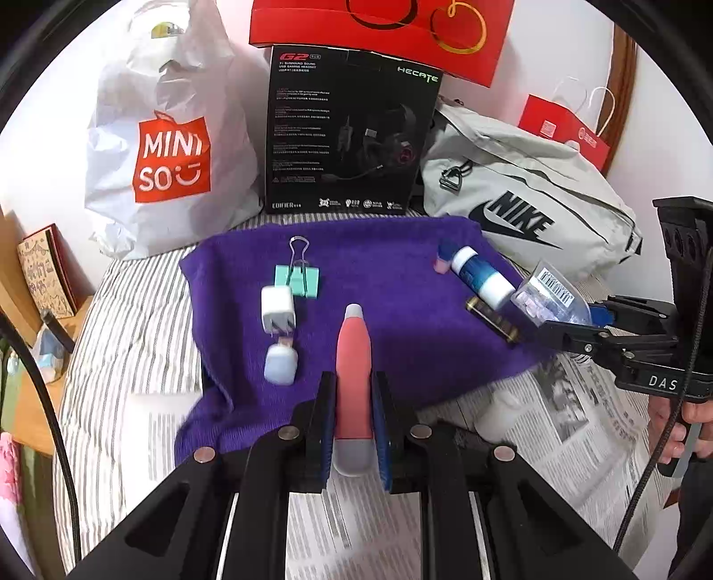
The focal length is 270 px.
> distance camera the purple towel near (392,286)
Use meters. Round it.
I'd estimate 0.28 meters.
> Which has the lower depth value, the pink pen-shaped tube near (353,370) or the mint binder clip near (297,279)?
It looks like the pink pen-shaped tube is nearer.
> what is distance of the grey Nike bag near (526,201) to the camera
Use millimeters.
The grey Nike bag near (526,201) sits about 296 millimeters away.
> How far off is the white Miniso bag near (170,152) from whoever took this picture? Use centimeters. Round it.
18 centimeters.
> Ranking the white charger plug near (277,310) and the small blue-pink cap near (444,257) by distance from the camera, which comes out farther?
It would be the small blue-pink cap.
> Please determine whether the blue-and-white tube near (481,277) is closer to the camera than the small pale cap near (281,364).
No.
